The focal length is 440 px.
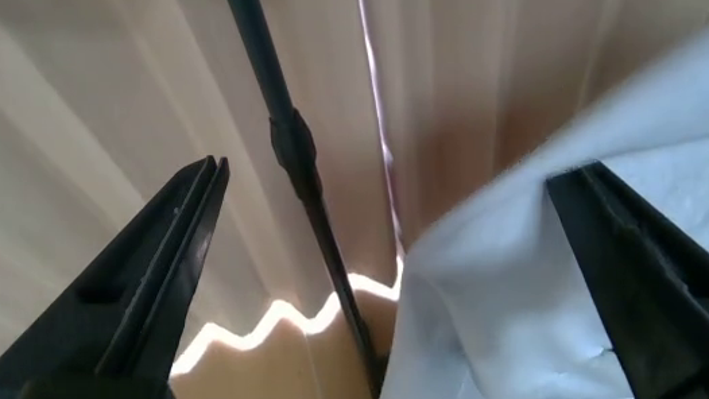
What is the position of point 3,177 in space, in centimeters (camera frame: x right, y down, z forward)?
(-43.8, -2.8, 54.1)

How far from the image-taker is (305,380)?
1024mm

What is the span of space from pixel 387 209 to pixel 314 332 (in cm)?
45.0

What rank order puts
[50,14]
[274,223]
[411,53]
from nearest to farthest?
1. [50,14]
2. [411,53]
3. [274,223]

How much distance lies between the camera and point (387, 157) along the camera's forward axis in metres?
0.68

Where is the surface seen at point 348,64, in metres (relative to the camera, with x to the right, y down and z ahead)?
(-0.008, -0.172, 0.552)

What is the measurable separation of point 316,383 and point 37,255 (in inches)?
24.77

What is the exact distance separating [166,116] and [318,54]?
0.663 ft

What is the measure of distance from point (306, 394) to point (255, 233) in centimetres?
47.2

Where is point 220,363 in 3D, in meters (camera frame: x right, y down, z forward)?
(-0.324, 0.395, 1.067)

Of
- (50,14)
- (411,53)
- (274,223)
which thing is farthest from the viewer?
(274,223)

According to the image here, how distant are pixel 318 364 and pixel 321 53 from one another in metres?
0.76

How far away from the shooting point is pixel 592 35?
2.064 ft

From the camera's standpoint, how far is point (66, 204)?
60.0cm

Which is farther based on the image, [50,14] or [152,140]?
[152,140]

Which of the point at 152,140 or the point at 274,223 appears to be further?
the point at 274,223

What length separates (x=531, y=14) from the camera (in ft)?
1.90

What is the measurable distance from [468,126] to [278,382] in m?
0.72

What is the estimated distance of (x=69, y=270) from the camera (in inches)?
27.45

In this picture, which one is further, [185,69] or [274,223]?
[274,223]

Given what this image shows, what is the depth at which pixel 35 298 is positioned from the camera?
0.72 metres

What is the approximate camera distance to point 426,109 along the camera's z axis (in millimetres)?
634

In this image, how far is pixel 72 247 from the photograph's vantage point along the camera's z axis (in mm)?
664
